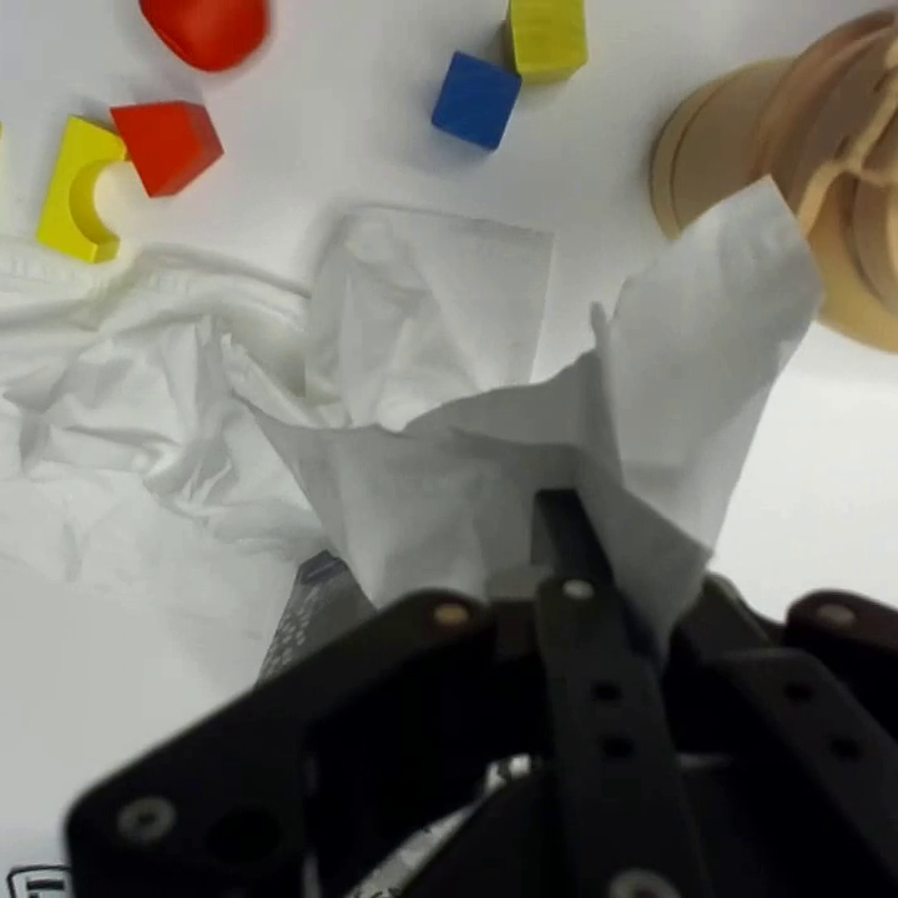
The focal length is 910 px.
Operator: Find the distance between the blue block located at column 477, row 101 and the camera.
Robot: The distance from the camera to the blue block located at column 477, row 101 is 37.8 centimeters.
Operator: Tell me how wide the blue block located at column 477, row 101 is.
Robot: Width-wise, the blue block located at column 477, row 101 comes in at 3.0 centimeters.
